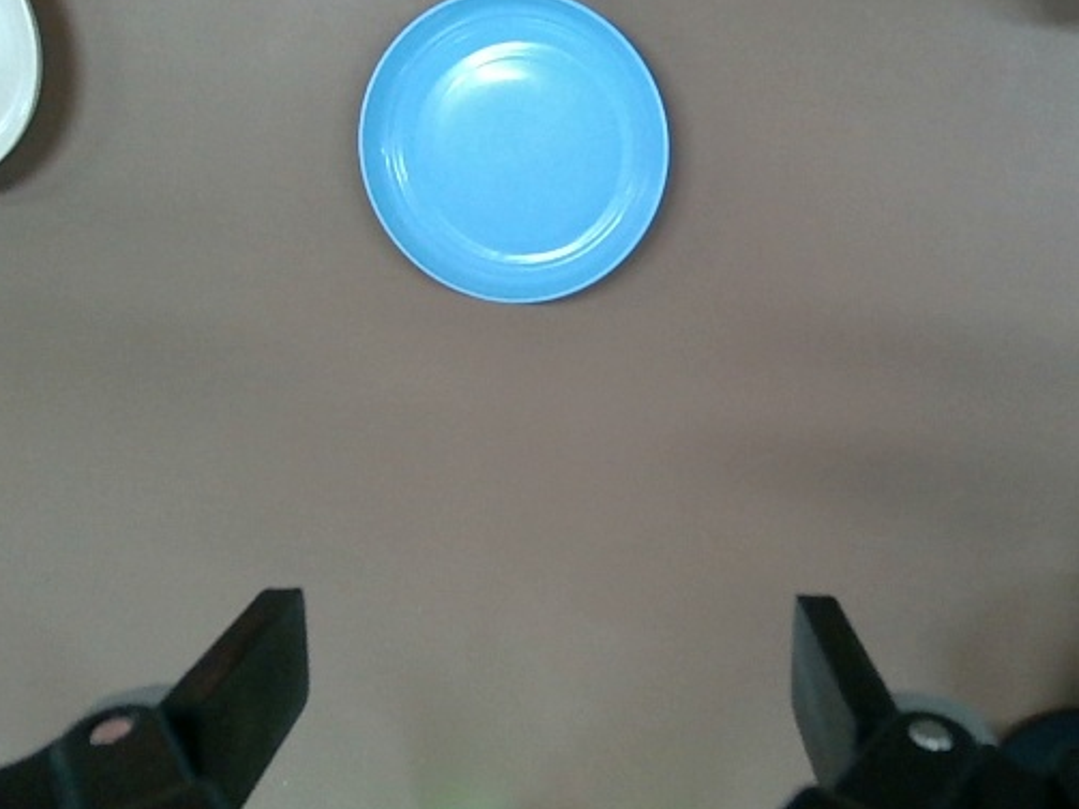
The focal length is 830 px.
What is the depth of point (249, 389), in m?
0.596
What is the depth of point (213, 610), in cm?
63.9
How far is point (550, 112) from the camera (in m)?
0.540
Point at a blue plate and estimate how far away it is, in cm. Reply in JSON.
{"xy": [513, 131], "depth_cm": 54.4}
